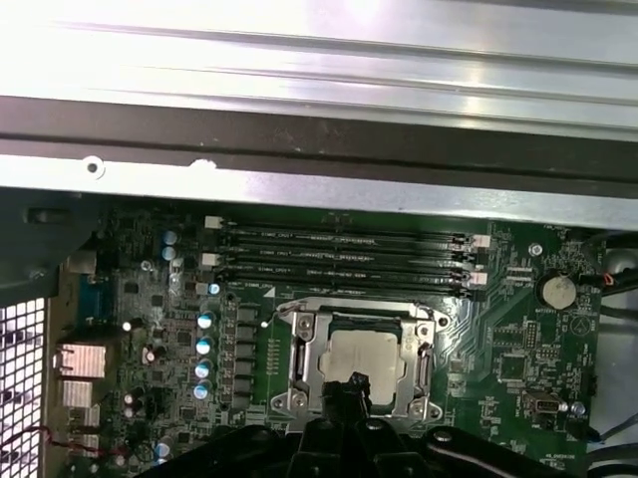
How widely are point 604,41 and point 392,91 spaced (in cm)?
13.8

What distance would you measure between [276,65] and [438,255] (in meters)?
0.15

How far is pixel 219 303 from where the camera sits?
0.772 feet

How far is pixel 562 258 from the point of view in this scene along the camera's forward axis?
238 mm

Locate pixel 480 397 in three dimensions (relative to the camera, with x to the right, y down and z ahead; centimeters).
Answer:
(10.0, 9.4, 24.0)

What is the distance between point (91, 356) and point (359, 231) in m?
0.16

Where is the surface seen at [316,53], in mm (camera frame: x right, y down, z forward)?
(-1, -120, 246)

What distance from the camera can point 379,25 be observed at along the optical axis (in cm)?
24.4

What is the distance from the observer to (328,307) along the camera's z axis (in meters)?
0.23

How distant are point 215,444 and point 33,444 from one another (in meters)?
0.16

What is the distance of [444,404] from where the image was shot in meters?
0.24

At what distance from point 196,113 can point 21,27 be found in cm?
24.4

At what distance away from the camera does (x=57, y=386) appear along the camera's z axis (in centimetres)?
20.6

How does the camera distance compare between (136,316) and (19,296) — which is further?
(136,316)

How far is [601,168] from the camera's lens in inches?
3.22

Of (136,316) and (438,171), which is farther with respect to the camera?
(136,316)

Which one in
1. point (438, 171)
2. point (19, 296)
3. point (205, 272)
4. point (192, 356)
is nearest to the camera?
point (438, 171)

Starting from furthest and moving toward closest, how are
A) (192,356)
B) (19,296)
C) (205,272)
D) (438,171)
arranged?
1. (192,356)
2. (205,272)
3. (19,296)
4. (438,171)

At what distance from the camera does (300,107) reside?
251 millimetres

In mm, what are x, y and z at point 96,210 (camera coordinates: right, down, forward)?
(-105, -16, 185)

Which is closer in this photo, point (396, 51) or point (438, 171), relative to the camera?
point (438, 171)

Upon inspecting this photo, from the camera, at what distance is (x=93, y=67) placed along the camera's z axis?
0.24 metres

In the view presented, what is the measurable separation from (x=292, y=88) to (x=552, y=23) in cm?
16.9
